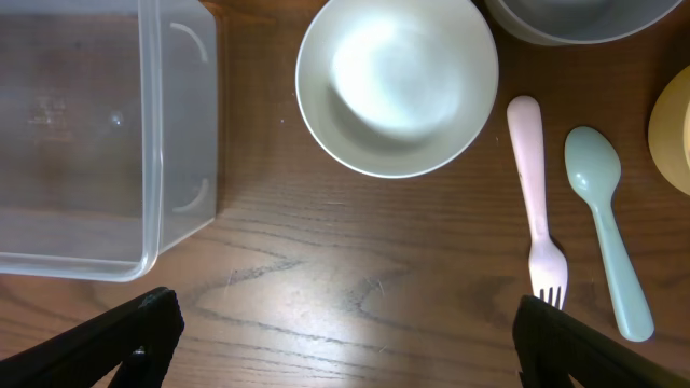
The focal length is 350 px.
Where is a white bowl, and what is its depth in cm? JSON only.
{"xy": [396, 75], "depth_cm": 24.9}
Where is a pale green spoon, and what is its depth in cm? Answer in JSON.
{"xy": [593, 162], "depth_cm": 23.5}
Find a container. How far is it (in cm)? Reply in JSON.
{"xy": [109, 73], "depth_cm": 27.4}
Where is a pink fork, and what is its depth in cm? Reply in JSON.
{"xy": [547, 259], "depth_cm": 24.9}
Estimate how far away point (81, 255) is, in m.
0.30
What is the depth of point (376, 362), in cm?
27.9
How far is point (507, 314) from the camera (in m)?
0.26
